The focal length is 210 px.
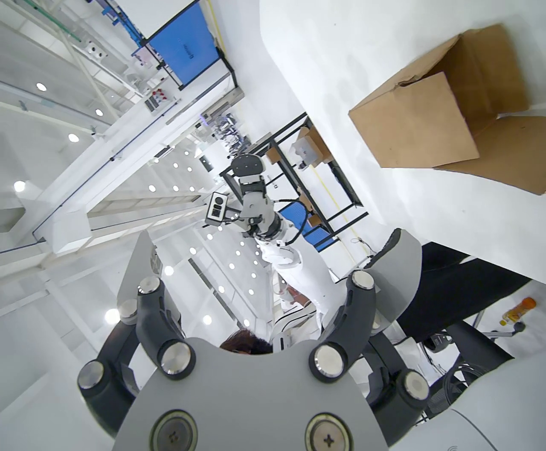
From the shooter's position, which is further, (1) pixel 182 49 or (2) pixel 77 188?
(1) pixel 182 49

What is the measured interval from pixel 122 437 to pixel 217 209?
38.2cm

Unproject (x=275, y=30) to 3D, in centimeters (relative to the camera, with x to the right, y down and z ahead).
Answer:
(3.5, -40.6, 41.4)

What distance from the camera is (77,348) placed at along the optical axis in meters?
2.390

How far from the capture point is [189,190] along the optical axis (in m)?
5.523

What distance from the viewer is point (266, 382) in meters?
0.053

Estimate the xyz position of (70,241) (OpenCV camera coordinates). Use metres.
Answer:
(-2.487, 0.281, 2.625)

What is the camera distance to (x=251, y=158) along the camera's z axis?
347mm

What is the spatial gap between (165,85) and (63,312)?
3934 millimetres

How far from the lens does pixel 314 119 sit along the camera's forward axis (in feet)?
1.725

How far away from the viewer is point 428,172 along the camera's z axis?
279 mm

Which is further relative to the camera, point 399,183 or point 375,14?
point 399,183

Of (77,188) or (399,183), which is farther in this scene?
(77,188)

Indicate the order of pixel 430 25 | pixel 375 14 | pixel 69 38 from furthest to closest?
pixel 69 38 → pixel 375 14 → pixel 430 25

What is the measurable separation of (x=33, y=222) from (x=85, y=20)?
134.42 inches

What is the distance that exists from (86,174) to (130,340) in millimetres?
3674

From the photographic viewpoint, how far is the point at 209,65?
12.783ft

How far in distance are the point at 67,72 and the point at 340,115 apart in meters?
5.458

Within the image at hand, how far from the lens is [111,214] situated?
3884mm

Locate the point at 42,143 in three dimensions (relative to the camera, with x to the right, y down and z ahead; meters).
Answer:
(-3.416, -1.211, 3.036)

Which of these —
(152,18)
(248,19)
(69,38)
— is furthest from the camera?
(69,38)

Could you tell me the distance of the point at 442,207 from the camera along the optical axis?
29.3 cm

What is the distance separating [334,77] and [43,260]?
3.811m
